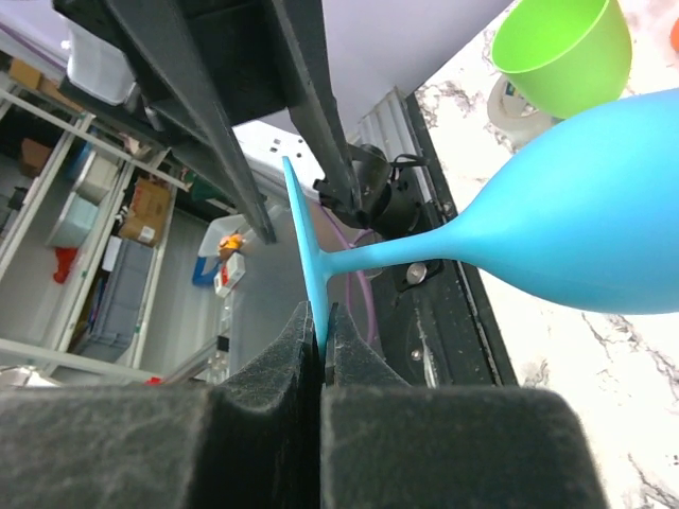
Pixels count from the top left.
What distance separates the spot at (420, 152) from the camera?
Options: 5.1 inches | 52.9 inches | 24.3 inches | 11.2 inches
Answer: 24.3 inches
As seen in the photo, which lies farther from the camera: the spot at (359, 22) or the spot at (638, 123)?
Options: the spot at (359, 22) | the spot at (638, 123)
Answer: the spot at (359, 22)
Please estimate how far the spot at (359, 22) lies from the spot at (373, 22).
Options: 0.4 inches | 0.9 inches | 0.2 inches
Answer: 0.9 inches
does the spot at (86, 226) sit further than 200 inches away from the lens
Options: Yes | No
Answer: No
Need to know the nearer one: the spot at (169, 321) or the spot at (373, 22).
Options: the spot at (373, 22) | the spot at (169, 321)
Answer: the spot at (373, 22)
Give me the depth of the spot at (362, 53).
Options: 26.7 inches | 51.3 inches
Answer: 26.7 inches
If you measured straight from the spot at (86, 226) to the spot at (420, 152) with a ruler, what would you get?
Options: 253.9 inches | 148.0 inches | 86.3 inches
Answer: 86.3 inches
